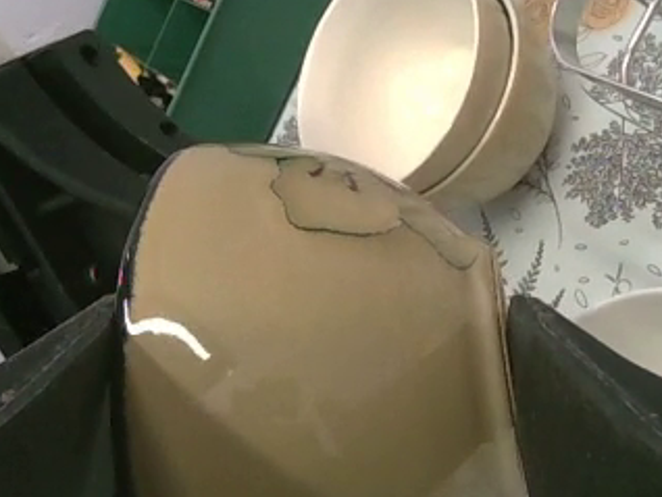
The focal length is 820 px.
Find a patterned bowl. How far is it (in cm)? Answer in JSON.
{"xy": [319, 466], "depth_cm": 12.1}
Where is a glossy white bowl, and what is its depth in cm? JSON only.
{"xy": [406, 65], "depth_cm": 42.8}
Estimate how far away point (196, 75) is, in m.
0.543
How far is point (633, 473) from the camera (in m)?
0.083
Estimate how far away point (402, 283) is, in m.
0.136
